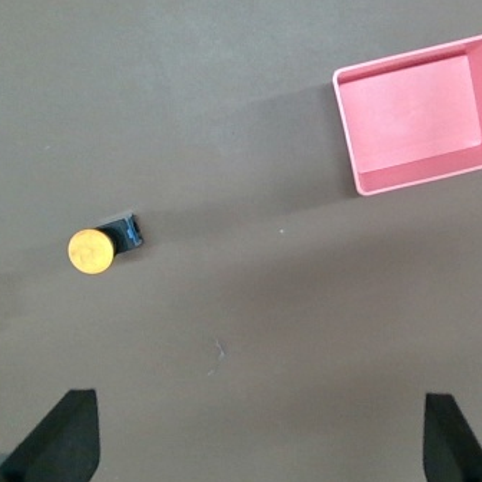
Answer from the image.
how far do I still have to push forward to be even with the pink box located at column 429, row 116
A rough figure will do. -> ~38 centimetres
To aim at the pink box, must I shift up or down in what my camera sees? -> up
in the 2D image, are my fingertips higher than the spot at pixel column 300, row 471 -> yes
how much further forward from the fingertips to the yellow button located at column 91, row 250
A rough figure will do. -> ~31 centimetres
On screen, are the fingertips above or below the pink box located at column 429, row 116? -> below
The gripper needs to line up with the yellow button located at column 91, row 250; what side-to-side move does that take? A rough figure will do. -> left: 17 centimetres
